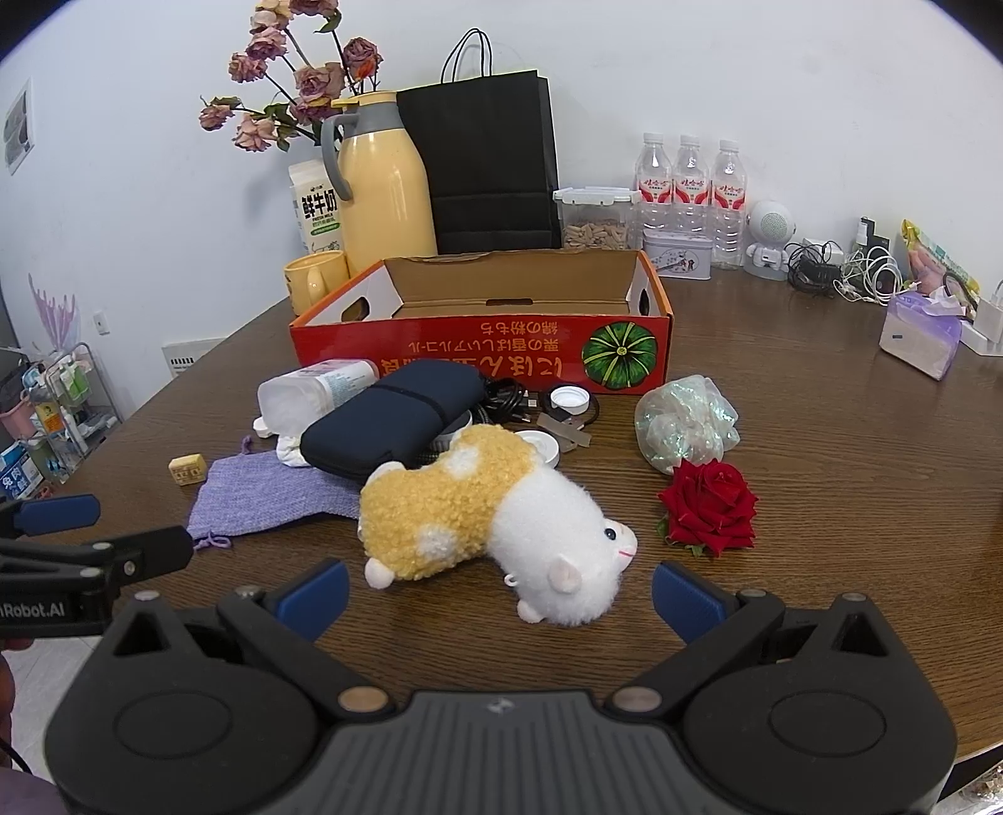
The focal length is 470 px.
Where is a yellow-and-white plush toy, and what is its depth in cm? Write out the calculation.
Location: (496, 506)
Edge pixels: (361, 489), (635, 551)
Span in the image = √((635 - 361)² + (551 - 489)²) = 281 px
Actual span ≈ 13.9 cm
Distance from the camera = focal length · actual span / span in the image = 470 · 13.9 / 281 = 23.2 cm
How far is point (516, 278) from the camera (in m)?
0.55
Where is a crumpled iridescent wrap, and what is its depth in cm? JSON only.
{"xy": [685, 423], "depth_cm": 26.5}
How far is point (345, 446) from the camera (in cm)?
25.8
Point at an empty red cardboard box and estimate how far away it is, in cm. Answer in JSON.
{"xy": [477, 351], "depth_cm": 37.1}
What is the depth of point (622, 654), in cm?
19.7
